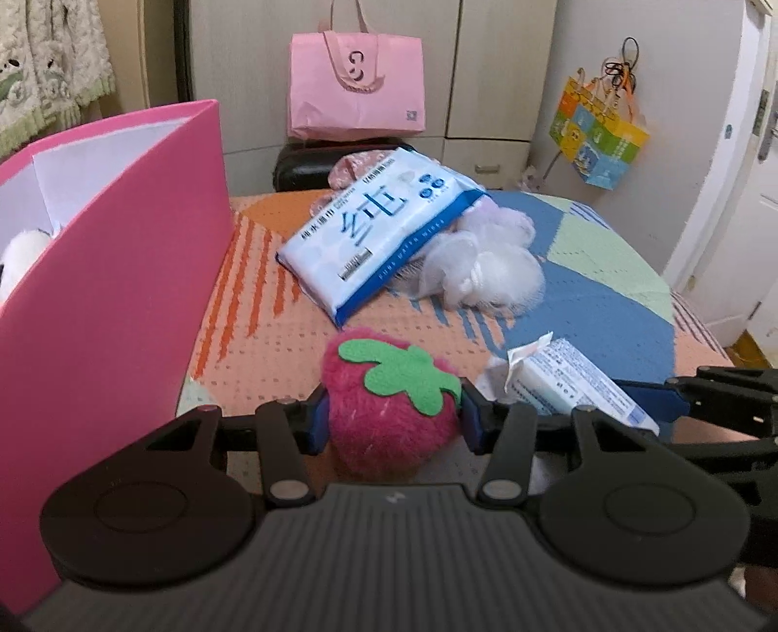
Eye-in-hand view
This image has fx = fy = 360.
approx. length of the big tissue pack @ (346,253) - 11.5 cm
